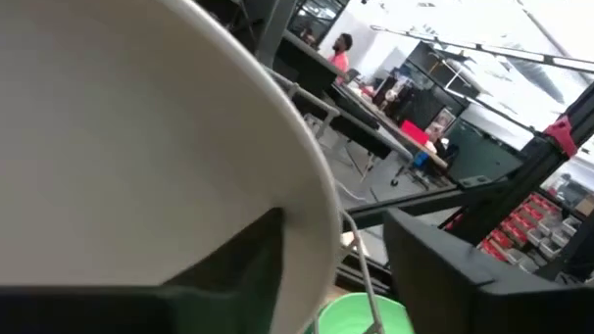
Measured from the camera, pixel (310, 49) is 825 mm away.
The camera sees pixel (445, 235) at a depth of 81 mm.
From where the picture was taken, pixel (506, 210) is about 389 mm away.
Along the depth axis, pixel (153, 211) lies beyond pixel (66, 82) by 24 mm.
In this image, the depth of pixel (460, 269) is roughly 63 mm.
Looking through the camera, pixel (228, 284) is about 58 mm away.
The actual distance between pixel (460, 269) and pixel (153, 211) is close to 101 mm.
